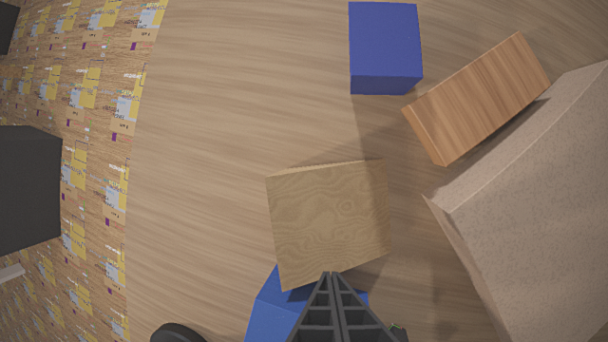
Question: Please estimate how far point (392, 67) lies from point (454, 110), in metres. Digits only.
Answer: 0.06

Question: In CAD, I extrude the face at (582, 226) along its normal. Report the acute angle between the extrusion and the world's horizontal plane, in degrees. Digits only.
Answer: 90

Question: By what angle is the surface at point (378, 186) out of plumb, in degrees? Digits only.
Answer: 54

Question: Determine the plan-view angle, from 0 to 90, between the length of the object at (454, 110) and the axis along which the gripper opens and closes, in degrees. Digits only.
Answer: 36

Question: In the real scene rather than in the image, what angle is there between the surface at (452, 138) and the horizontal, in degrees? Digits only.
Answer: 0

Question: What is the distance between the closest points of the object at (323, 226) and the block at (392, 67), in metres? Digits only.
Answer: 0.05

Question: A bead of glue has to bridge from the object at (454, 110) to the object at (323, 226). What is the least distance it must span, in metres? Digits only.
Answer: 0.03

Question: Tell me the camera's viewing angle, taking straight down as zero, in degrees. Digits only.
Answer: 10

